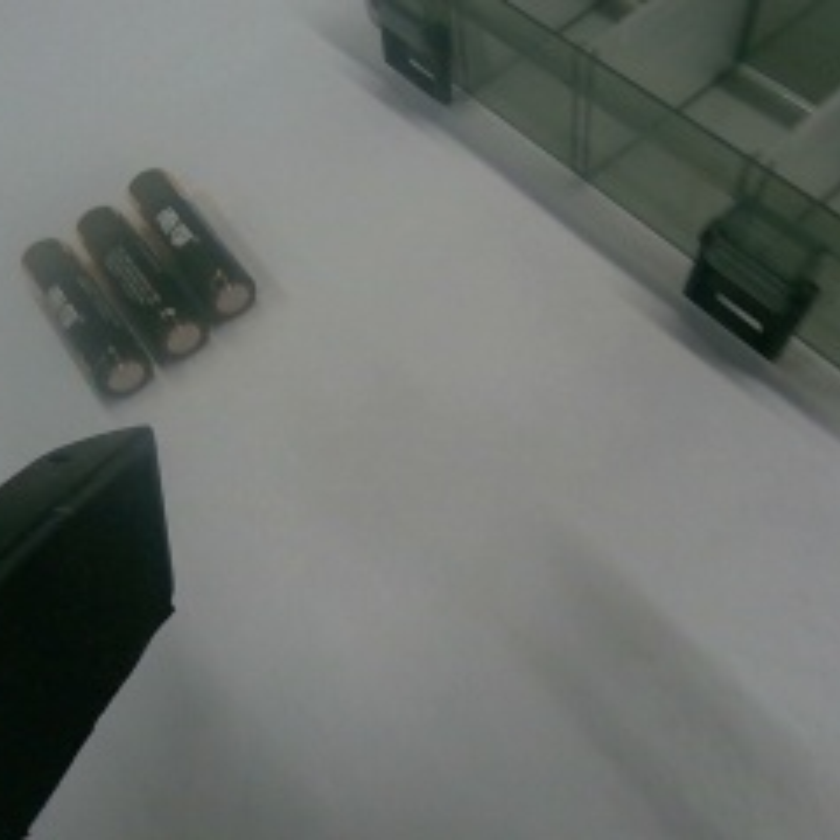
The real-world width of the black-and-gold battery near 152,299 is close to 1.4cm.
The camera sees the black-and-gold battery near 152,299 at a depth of 18.7cm.
